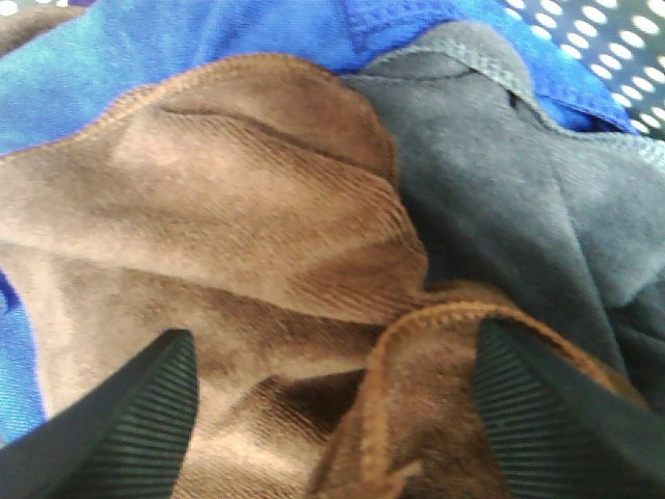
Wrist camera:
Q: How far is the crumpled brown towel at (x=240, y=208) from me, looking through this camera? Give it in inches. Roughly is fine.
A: Roughly 5 in from the viewpoint.
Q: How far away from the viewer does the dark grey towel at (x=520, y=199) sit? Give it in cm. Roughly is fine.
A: 15 cm.
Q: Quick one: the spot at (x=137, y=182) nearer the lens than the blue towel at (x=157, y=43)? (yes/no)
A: yes
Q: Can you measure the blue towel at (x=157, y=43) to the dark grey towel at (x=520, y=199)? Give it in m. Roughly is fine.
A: Roughly 0.13 m.
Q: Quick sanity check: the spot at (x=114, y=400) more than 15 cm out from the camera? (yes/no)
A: no
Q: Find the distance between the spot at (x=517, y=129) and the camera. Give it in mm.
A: Close to 145 mm.
